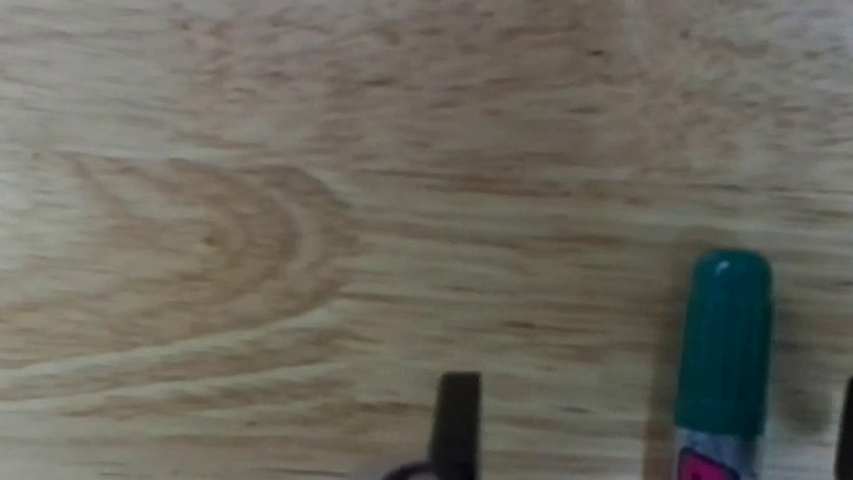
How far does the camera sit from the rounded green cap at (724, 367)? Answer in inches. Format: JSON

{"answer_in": 6.3}

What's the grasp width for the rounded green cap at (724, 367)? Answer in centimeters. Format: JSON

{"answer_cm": 1.5}

